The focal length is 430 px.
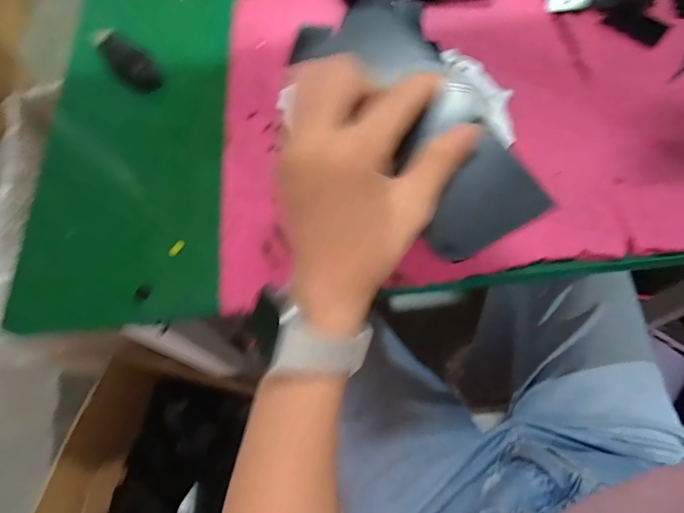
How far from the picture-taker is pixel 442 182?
224mm

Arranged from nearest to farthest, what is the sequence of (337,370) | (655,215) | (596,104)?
(337,370)
(655,215)
(596,104)

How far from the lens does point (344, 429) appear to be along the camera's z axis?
1.705 ft

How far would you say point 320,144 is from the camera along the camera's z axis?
201mm

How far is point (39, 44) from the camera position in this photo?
66.91 inches

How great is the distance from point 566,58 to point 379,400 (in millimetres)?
419

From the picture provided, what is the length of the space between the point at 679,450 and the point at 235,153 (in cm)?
51.5

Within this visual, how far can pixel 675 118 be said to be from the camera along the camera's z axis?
0.34m

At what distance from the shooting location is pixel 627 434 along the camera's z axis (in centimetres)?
43.9

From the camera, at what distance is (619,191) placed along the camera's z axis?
0.32m

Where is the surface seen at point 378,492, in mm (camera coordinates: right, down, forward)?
(40, 246, 464)

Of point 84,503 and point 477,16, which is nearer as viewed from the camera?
point 477,16

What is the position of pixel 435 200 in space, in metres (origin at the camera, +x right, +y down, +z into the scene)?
(0.050, -0.030, 0.224)

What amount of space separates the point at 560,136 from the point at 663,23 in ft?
0.56

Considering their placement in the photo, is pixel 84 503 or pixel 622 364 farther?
pixel 84 503

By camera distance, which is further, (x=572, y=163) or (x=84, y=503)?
(x=84, y=503)

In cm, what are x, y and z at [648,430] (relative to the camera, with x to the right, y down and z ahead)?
(31.5, 17.8, 44.1)

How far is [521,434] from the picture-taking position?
0.44 metres

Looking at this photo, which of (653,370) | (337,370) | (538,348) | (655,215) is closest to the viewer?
(337,370)

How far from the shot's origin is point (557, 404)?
0.47m

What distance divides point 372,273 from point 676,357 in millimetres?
942

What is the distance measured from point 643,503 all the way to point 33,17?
225.8 cm

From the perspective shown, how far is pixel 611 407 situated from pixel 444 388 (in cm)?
18.5
